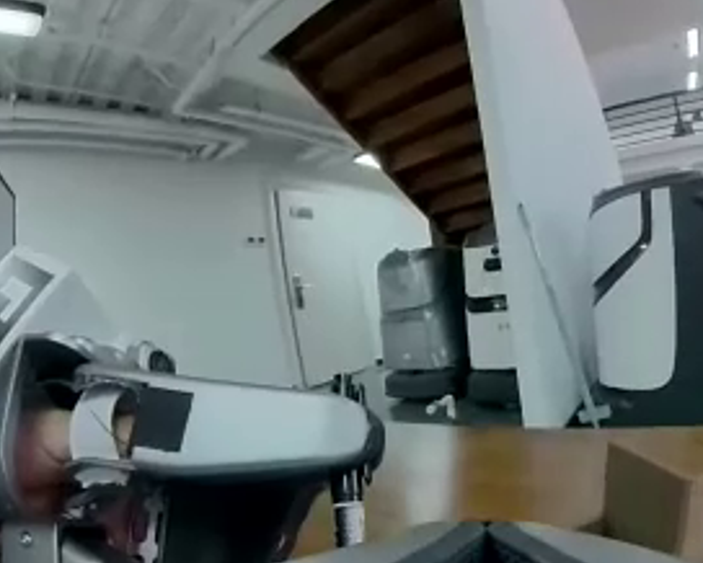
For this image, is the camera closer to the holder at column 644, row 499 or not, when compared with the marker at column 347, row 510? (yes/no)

No

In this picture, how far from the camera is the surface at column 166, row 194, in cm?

About 315.8 centimeters

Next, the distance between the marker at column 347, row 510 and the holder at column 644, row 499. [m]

About 0.198 meters

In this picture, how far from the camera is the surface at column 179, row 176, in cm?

About 324.0 centimeters

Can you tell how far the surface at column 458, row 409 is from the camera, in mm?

About 2037 millimeters

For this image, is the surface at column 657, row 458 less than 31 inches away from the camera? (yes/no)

Yes

